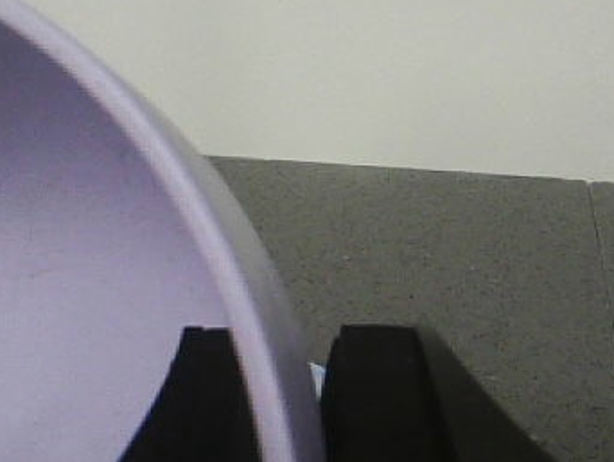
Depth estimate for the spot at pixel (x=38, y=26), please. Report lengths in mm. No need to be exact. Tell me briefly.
100 millimeters from the camera.

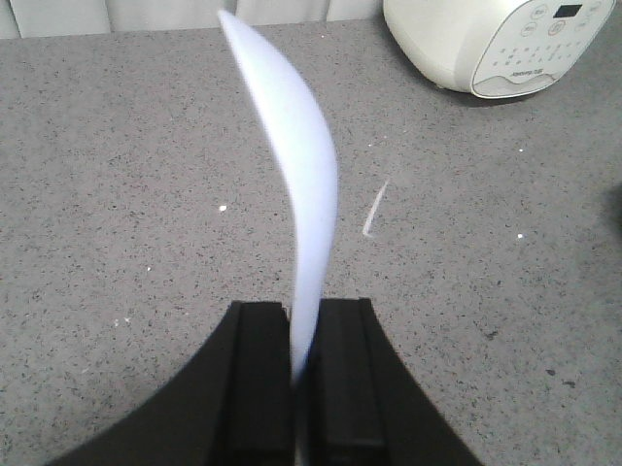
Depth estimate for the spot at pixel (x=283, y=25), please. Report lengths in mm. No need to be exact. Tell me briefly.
612 millimeters from the camera.

